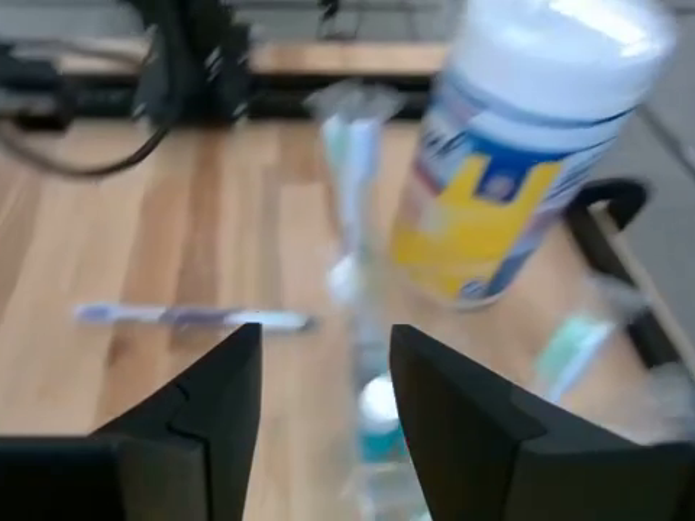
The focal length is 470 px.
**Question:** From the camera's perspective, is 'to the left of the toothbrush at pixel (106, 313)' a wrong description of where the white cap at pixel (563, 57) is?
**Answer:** yes

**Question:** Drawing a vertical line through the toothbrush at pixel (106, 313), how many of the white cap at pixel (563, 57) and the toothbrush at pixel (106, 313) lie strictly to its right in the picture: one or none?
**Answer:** one

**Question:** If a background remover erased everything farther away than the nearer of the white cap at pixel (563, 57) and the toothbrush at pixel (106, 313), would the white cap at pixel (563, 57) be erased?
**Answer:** no

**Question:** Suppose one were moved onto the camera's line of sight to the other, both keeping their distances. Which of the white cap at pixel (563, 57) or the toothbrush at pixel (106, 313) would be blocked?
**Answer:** the toothbrush

